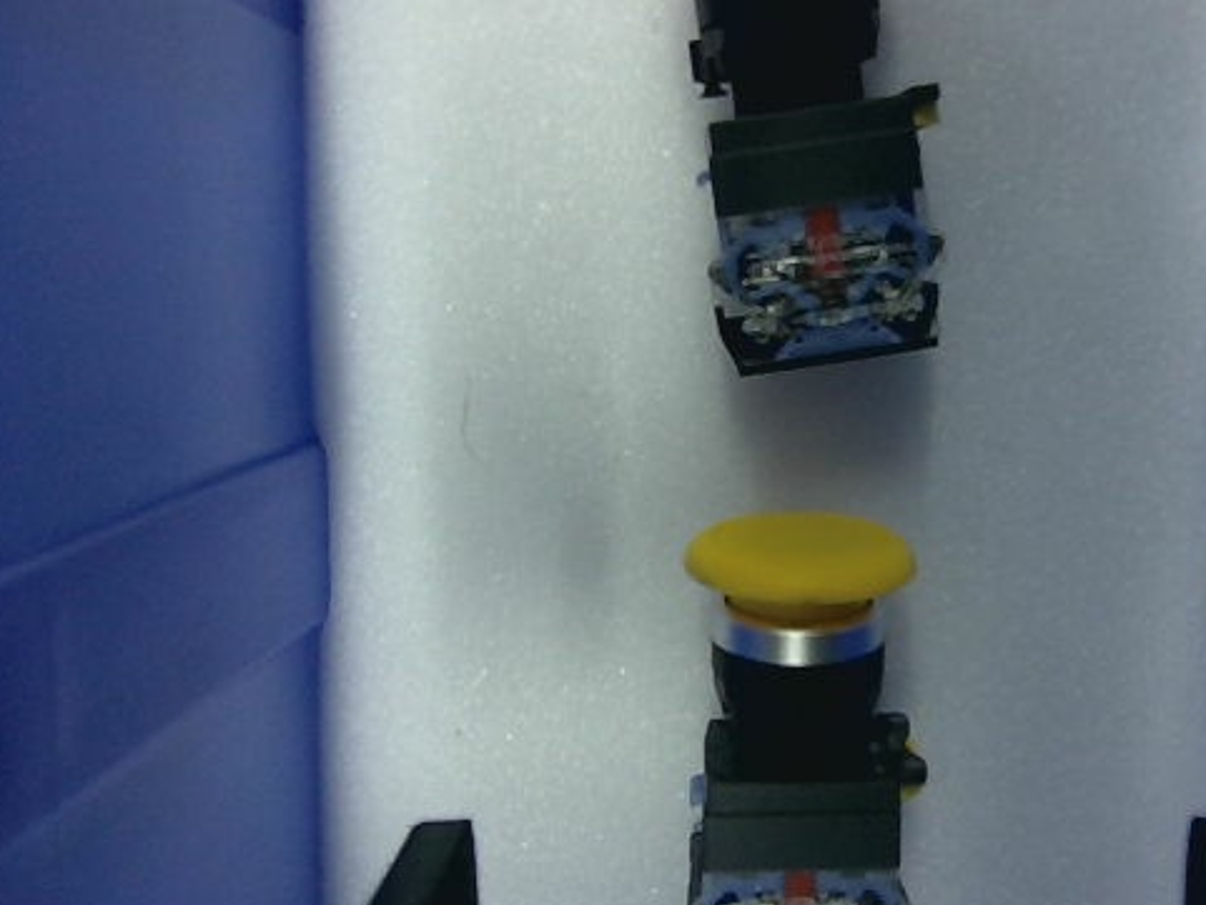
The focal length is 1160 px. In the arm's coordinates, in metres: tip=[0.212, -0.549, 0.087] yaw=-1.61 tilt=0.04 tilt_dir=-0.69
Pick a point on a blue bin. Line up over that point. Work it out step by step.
Blue bin: at (134, 477)
Going straight down, the gripper lands at: (823, 759)
Gap right in the image ≈ -0.093 m
Gap up in the image ≈ 0.052 m
Image right, in the arm's axes = (cos(yaw), sin(yaw)) = (cos(-1.61), sin(-1.61)) = (-0.039, -0.999)
Image up, in the arm's axes = (-sin(yaw), cos(yaw)) = (0.999, -0.039)
Move = gap right × image right + gap up × image up = -0.093 × (-0.039, -0.999) + 0.052 × (0.999, -0.039) = (0.056, 0.091) m
New position = tip + move = (0.212, -0.549) + (0.056, 0.091) = (0.268, -0.458) m
Length of the move = √(0.056² + 0.091²) = 0.107 m
Lined up already (within 0.02 m)? 0.107 ≥ 0.02, so no
